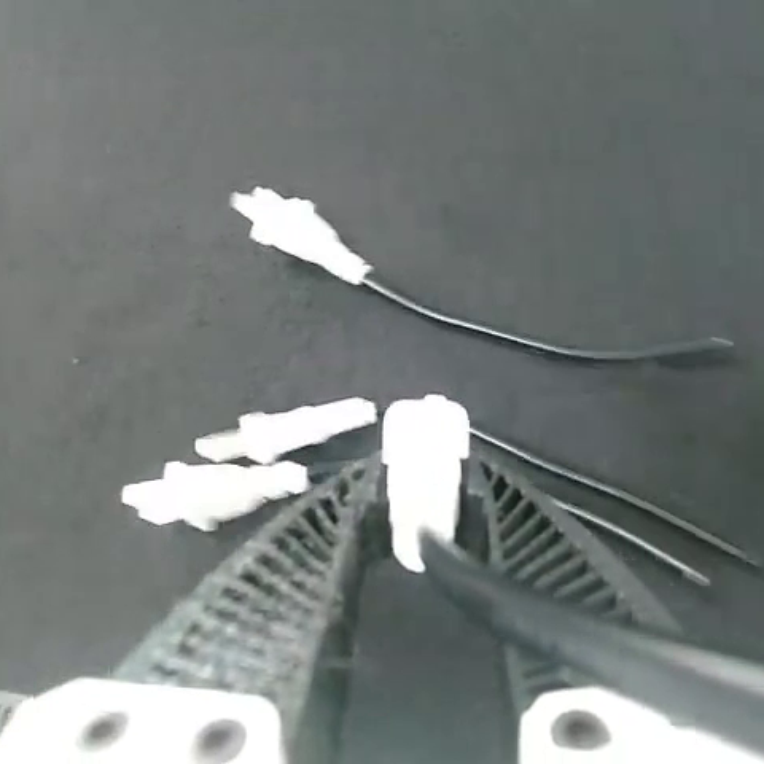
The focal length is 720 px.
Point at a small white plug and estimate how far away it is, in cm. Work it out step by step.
Pixel: (199, 494)
Opposite edges: (121, 496), (282, 496)
Size in pixels = 282 - 121 = 161 px
True size ≈ 5.0 cm
Depth = focal length · true size / size in pixels = 720 · 5.0 / 161 = 22.4 cm
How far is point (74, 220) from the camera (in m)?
0.287
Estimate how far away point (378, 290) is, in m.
0.254
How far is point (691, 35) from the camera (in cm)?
26.8
